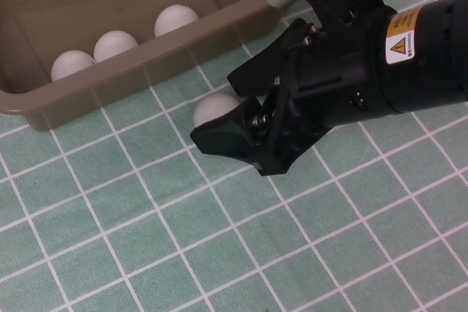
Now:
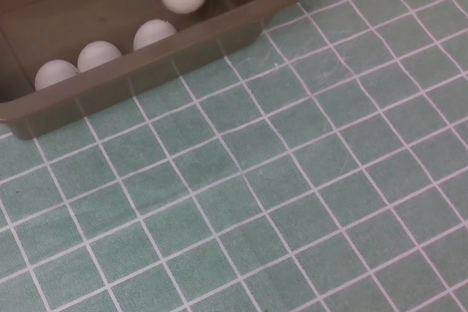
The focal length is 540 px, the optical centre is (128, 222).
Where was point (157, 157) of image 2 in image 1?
[174, 147]
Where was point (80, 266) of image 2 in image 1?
[97, 258]
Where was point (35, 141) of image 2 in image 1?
[51, 133]
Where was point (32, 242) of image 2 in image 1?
[50, 234]
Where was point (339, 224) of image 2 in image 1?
[360, 214]
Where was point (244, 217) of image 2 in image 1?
[262, 207]
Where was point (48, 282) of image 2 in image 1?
[66, 274]
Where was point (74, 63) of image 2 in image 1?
[90, 54]
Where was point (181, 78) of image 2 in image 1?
[198, 67]
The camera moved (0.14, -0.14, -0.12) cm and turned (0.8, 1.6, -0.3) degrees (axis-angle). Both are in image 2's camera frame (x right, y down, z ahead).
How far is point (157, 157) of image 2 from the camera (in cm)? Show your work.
In image 1: (174, 147)
Lens distortion: small
Without the rotation = (174, 147) rotated by (-0.8, -1.6, 0.3) degrees = (159, 155)
Disparity in x = 159 - 157 = 2 px, too small to triangulate
Depth ~ 45.6 cm
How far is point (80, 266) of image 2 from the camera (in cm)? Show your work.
In image 1: (97, 258)
Lens distortion: small
Without the rotation = (97, 258) rotated by (-0.8, -1.6, 0.3) degrees = (82, 265)
Disparity in x = 82 - 80 = 2 px, too small to triangulate
Depth ~ 41.6 cm
